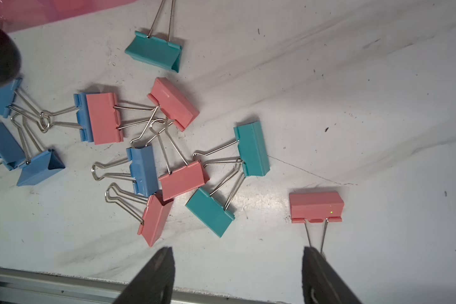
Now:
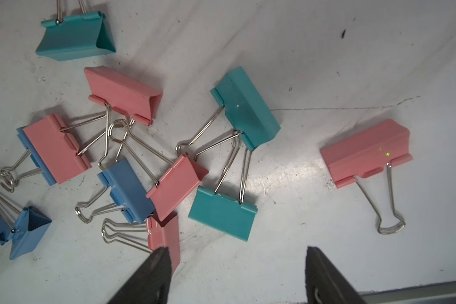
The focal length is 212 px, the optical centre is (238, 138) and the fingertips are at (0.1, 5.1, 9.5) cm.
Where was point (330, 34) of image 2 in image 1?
[318, 126]
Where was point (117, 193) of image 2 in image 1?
[137, 168]
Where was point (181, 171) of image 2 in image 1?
[192, 171]
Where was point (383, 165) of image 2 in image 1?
[324, 219]
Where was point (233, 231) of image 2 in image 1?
[213, 226]
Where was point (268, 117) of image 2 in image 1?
[265, 159]
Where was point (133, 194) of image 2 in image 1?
[149, 173]
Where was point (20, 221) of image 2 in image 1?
[39, 158]
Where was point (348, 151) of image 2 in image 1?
[306, 201]
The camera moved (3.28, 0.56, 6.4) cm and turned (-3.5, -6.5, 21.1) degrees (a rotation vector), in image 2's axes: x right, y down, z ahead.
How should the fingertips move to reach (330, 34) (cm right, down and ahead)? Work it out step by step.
Same point in image 1: (318, 126)
Lens distortion: small, but non-square pixels can throw off triangulation
Depth by eye ≈ 13.5 cm
Right of the camera ≈ 5.9 cm
Down from the camera ≈ -6.1 cm
Offset = (right, down, depth) - fingertips = (5.9, -6.1, 13.5) - (0.1, 5.1, 9.5) = (5.8, -11.2, 4.0) cm
Is that point where the fingertips would close? no
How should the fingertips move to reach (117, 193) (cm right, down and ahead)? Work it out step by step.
Same point in image 1: (137, 168)
Lens distortion: small
Without the rotation = (137, 168) rotated by (3.5, 6.5, -21.1) degrees = (180, 182)
Parallax in x = 180 - 117 = 63 px
Pixels from centre = 180 - 238 = -58 px
Depth = (focal length · move right - pixels from centre · move ahead) / parallax = (212 · 3.28 - (-58) · 6.4) / 63 = (695.36 - (-371.2)) / 63 = 1066.56 / 63 = 16.9 cm
Right of the camera ≈ -9.6 cm
Down from the camera ≈ 4.1 cm
Offset = (right, down, depth) - fingertips = (-9.6, 4.1, 16.9) - (0.1, 5.1, 9.5) = (-9.7, -1.0, 7.4) cm
Is that point where the fingertips would close? no
